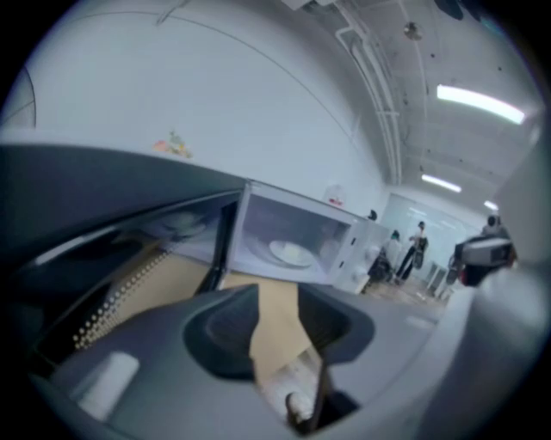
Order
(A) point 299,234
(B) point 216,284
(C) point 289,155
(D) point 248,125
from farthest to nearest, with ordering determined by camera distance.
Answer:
(C) point 289,155 > (D) point 248,125 > (A) point 299,234 > (B) point 216,284

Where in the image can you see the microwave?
[293,232]

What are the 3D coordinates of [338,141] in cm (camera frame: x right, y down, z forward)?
(88.7, -113.1, 160.2)

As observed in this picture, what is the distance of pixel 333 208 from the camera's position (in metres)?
0.297

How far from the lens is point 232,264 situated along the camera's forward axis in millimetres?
311

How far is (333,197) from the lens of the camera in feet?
6.389

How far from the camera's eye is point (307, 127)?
3.917 feet

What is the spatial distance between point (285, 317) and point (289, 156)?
1.252 metres

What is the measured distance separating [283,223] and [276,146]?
829 millimetres

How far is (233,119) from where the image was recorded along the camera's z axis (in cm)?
76.5

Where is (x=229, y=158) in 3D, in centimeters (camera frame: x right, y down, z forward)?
(-34.4, -44.3, 85.7)

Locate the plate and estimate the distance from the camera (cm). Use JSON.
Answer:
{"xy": [292, 253], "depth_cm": 41.5}

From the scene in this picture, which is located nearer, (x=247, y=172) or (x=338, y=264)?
(x=338, y=264)

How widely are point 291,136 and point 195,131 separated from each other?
830 mm

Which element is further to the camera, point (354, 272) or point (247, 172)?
point (247, 172)

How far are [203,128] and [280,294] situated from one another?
999 millimetres

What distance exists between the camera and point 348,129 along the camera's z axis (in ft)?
5.485

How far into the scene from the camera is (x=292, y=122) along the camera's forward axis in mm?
1060

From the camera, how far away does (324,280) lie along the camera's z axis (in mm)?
361
